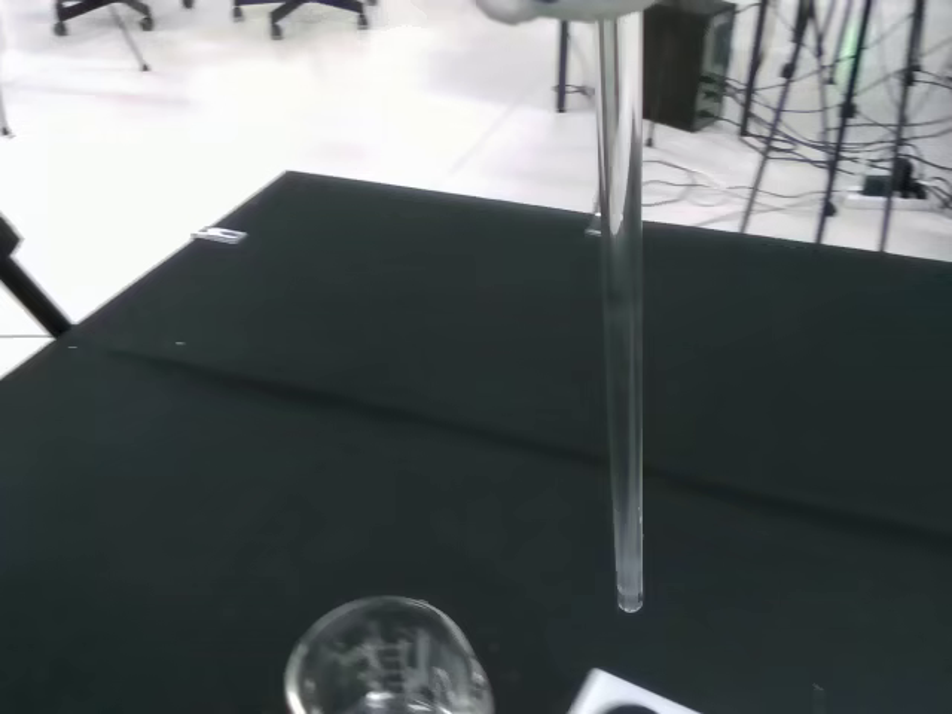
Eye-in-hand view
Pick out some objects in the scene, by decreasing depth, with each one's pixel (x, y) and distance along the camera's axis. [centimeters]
1. black tripod: [655, 107], 293.2 cm
2. black computer tower: [687, 43], 275.0 cm
3. black tripod: [756, 60], 268.6 cm
4. black tripod: [848, 107], 188.8 cm
5. black office chair: [18, 283], 71.6 cm

